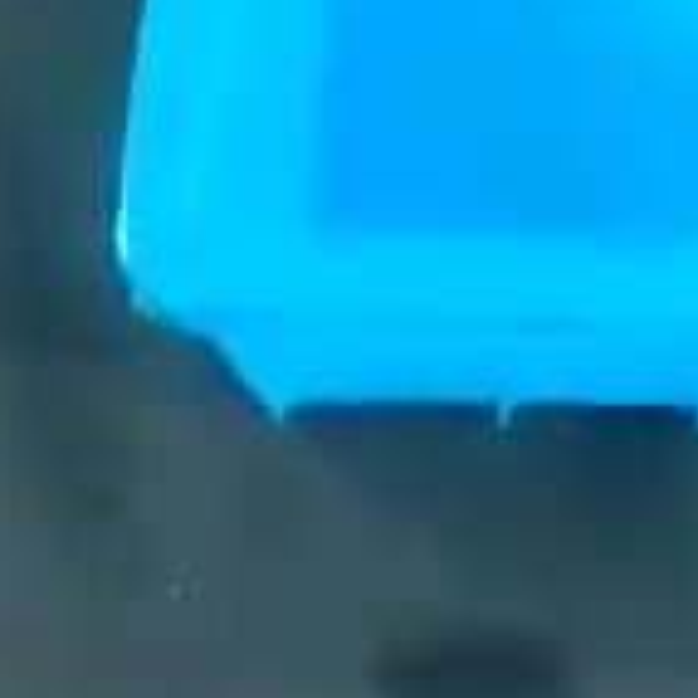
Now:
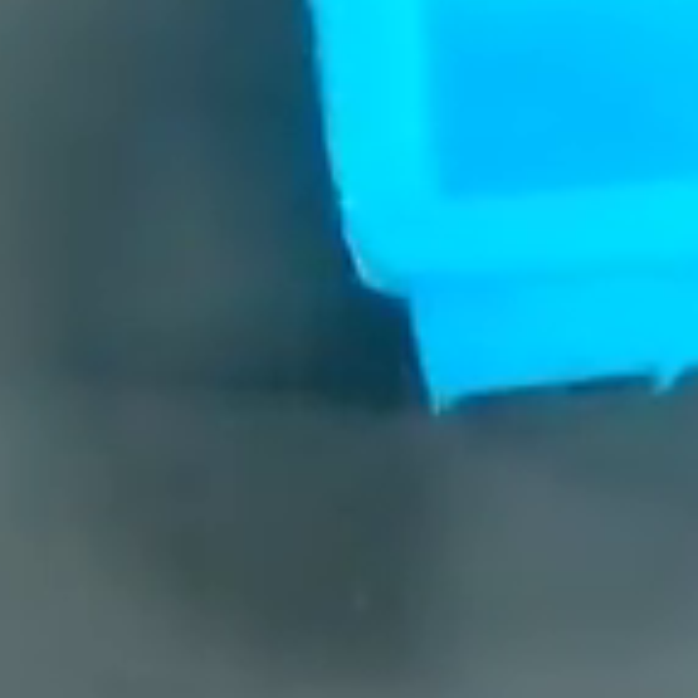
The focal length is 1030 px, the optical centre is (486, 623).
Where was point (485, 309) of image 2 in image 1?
[292, 327]
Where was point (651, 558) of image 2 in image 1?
[465, 590]
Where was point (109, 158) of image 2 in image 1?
[29, 118]
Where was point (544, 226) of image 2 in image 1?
[309, 261]
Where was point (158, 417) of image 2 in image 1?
[23, 380]
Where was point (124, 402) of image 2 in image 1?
out of view
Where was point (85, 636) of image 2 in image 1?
out of view
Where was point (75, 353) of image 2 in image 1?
out of view
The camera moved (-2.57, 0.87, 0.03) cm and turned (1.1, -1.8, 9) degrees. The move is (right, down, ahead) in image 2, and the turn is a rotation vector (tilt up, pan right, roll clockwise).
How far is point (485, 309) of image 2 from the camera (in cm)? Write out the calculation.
Same point in image 1: (292, 327)
Lens distortion: too large to triangulate
Depth ≈ 12.5 cm
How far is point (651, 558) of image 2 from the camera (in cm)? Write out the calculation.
Same point in image 1: (465, 590)
Lens distortion: small
With the camera's turn undone = (465, 590) rotated by (-1.1, 1.8, -9) degrees = (494, 611)
Parallax in x = 494 − 651 = -157 px
Pixels from centre = 494 − 486 = 8 px
Depth = (focal length × move right − pixels from centre × move ahead) ÷ parallax = (1030 × (-2.57) − 8 × 0.03) ÷ (-157) = (-2647.1 − 0.24) ÷ (-157) = -2647.34 ÷ (-157) = 16.9 cm
